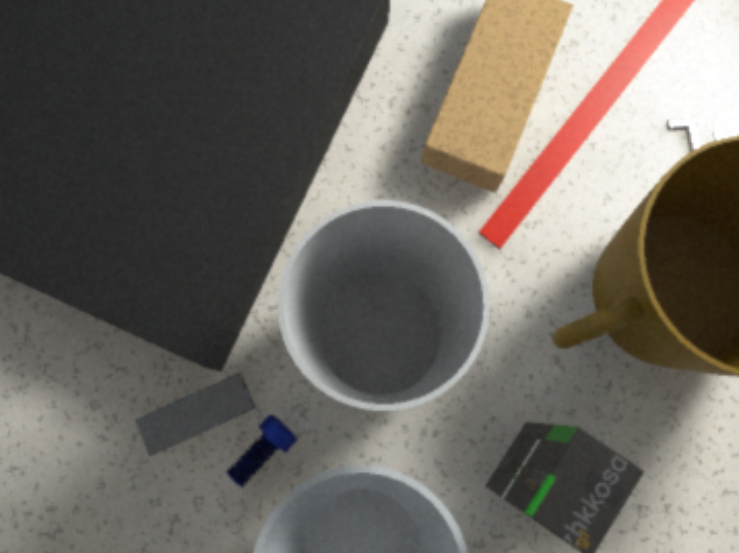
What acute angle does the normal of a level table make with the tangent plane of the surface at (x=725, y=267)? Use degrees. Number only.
89
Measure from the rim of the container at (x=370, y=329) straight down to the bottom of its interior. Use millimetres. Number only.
123
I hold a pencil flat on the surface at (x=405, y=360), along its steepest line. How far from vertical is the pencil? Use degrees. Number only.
90
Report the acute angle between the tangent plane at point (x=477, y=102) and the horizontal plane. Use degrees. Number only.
0
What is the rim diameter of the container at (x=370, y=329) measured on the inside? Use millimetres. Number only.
71
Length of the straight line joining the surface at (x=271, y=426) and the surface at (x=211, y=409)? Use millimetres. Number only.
33
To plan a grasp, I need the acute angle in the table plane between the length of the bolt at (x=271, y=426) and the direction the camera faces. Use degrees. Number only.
44
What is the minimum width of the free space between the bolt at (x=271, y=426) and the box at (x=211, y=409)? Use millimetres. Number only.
8
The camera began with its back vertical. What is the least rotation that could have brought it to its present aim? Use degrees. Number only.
81
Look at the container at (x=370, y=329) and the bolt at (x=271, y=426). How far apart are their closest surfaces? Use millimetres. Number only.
31
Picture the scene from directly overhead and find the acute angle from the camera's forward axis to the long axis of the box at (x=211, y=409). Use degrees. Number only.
67
